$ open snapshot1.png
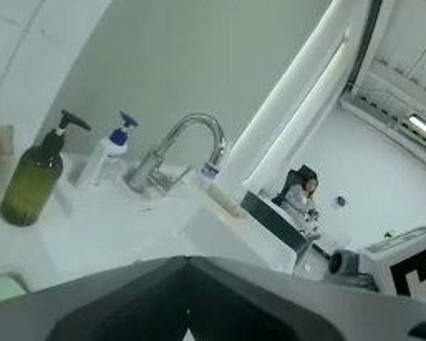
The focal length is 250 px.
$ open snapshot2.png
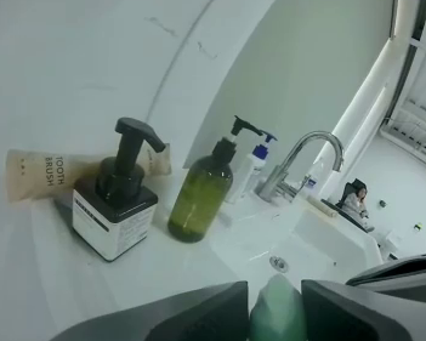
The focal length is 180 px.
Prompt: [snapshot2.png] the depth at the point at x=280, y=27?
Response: around 36.1 cm

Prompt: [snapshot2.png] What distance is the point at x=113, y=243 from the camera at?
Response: around 16.9 cm

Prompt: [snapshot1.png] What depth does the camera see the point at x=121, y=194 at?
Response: around 53.4 cm

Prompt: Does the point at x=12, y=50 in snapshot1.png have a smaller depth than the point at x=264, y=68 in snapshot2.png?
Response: yes

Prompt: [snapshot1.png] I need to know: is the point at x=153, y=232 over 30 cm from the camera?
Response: yes

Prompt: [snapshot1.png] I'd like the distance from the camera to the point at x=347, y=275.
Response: around 18.0 cm

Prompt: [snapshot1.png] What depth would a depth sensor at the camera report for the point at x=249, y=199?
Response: around 218.8 cm

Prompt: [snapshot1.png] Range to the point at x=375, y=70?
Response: around 287.3 cm

